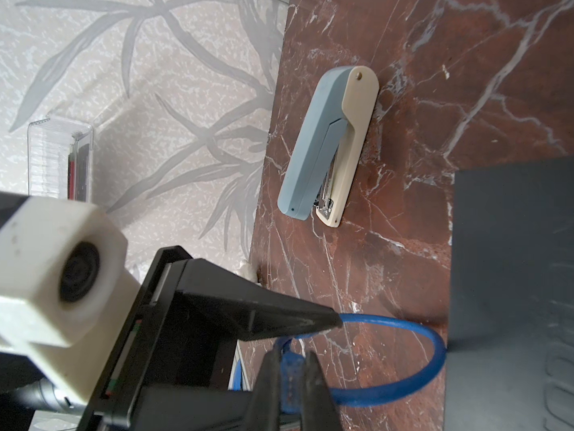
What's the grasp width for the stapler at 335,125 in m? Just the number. 0.064
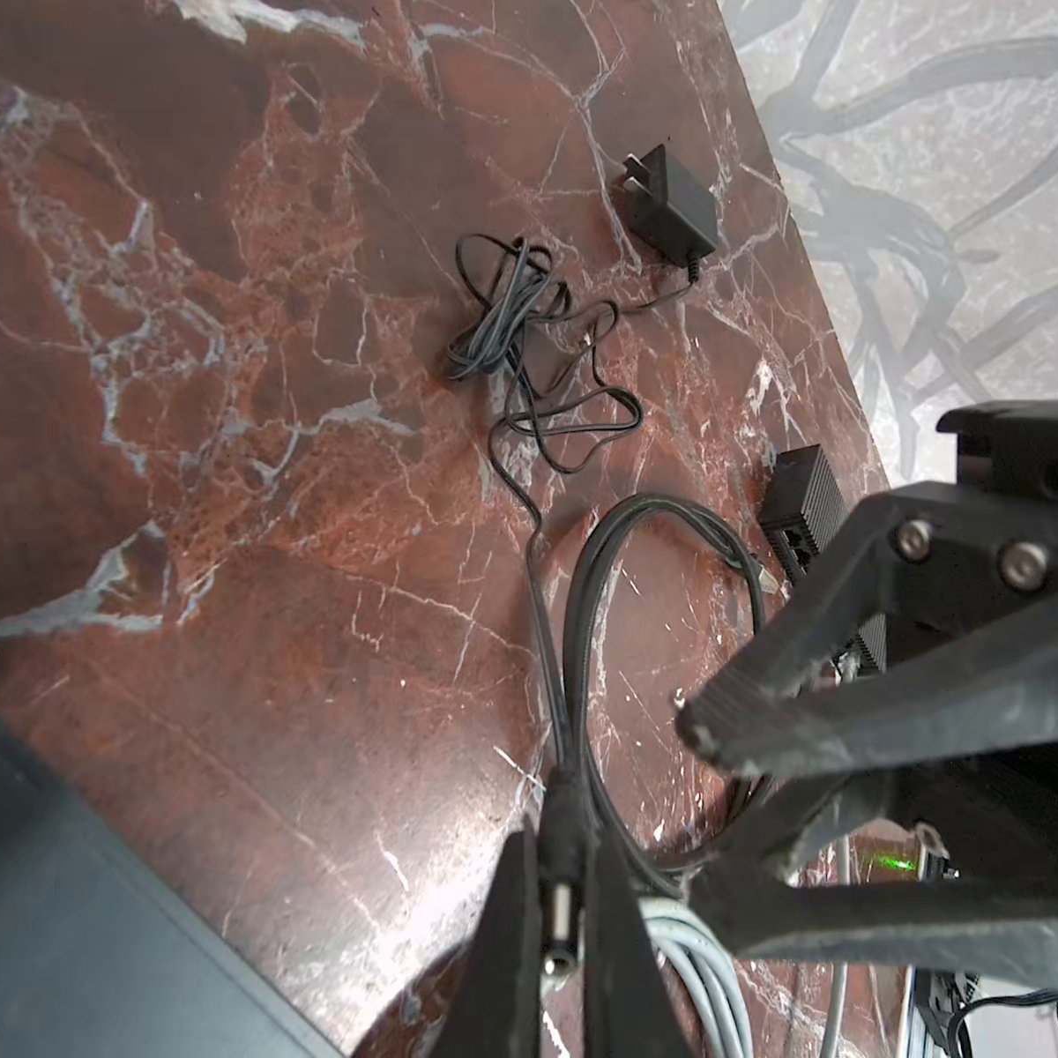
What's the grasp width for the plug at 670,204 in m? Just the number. 0.044
